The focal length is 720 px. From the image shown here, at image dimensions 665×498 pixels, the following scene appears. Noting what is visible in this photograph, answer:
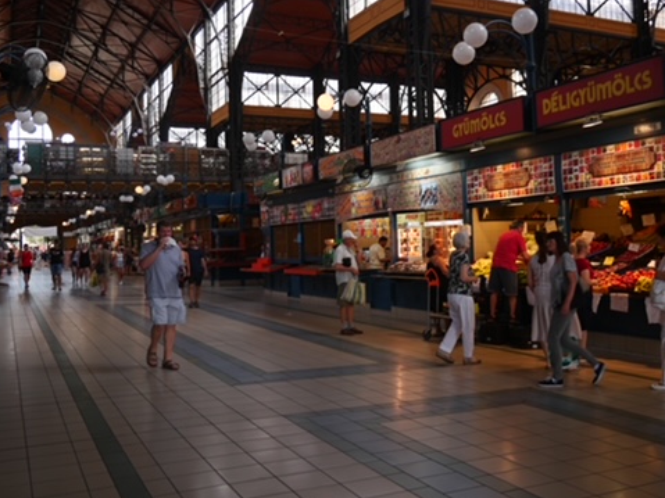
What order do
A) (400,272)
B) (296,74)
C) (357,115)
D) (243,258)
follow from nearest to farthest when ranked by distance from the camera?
(400,272), (357,115), (243,258), (296,74)

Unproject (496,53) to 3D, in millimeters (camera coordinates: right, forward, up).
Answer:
(5441, 23574, 6505)

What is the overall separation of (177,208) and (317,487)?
29085 millimetres

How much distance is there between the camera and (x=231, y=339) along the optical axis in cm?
1126

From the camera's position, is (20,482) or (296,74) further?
(296,74)

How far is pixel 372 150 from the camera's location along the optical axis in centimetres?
1504

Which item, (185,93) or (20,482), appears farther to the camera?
(185,93)

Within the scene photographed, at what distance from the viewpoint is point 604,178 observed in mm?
9393

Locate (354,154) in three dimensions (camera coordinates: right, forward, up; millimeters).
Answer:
(484, 15616, 2045)

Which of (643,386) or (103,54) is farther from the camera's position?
(103,54)

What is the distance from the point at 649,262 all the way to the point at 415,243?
569 centimetres

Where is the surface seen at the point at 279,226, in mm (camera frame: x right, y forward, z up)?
(-1529, 21263, 654)

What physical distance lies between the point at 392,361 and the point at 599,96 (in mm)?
4187

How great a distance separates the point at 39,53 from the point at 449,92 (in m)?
18.5

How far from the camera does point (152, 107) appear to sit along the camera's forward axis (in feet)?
145

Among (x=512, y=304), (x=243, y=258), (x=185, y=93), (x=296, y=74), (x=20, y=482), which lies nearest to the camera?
(x=20, y=482)

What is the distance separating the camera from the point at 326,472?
467cm

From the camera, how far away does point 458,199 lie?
12.5 metres

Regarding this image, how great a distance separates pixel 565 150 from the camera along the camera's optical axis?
10.1m

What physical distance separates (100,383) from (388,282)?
22.5ft

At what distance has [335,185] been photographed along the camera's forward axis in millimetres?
17323

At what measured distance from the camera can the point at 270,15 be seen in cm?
2883

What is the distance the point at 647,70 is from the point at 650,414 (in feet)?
13.7
